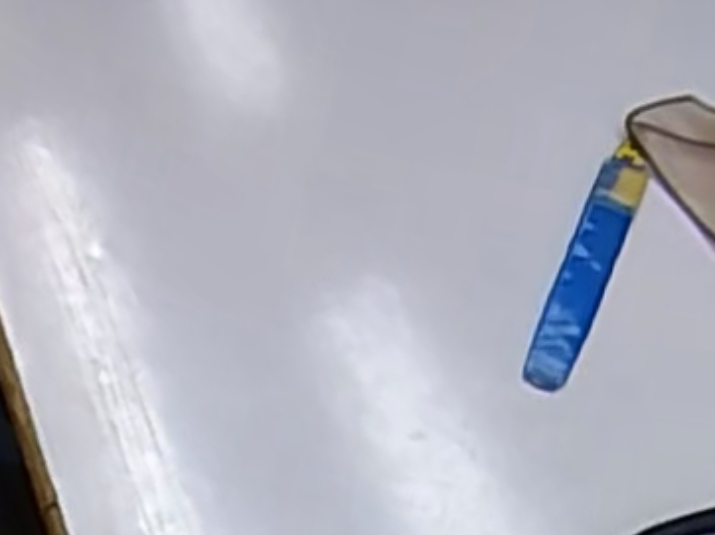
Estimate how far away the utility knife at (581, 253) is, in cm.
37.6
